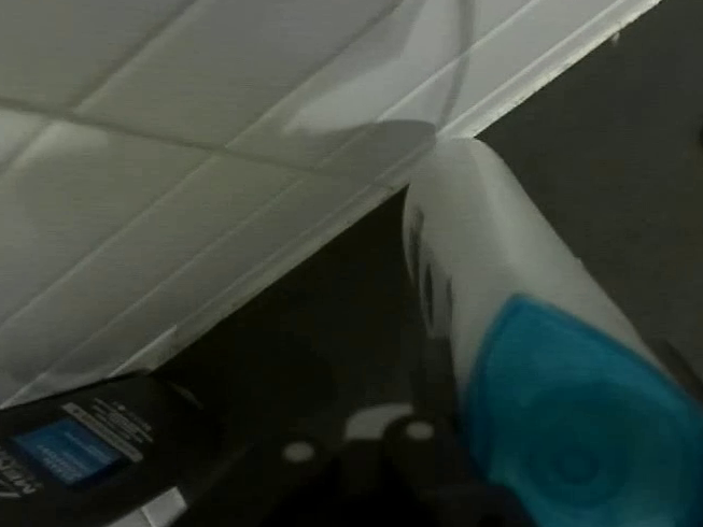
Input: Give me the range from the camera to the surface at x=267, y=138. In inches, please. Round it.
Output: roughly 11in
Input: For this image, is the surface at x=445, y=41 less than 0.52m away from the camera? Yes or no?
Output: yes
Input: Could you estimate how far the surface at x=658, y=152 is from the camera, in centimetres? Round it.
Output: roughly 40cm
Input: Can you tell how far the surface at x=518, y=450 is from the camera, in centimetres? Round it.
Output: roughly 13cm
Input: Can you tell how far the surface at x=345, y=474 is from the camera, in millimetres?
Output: roughly 119mm
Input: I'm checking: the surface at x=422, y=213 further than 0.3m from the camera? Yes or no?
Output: no
